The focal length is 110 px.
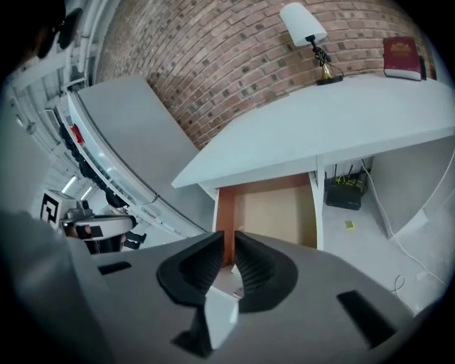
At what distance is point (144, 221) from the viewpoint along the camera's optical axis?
2401 millimetres

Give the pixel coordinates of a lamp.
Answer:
(303, 21)

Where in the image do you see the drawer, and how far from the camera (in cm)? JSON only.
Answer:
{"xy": [274, 210], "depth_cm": 31.9}

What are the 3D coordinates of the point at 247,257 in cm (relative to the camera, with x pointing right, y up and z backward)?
(1.7, -7.0, -8.2)

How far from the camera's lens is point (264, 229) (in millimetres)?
315

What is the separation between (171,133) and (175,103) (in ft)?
0.86

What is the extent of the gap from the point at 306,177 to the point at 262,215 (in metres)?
0.18

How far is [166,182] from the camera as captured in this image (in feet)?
1.96

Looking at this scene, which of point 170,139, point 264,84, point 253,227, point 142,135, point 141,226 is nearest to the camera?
point 253,227

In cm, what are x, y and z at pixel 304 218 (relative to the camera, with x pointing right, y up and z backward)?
(21.4, -11.2, -25.5)

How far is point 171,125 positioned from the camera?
680 mm

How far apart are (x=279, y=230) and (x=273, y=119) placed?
31.1 cm

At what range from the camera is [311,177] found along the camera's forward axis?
19.9 centimetres

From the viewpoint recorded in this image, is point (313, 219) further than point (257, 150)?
Yes

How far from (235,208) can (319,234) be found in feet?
0.96

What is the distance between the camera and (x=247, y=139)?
22.9 centimetres

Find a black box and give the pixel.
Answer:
[346, 192]

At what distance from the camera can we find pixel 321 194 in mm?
183

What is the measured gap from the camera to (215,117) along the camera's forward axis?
27.01 inches

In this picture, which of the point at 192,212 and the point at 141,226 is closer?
the point at 192,212
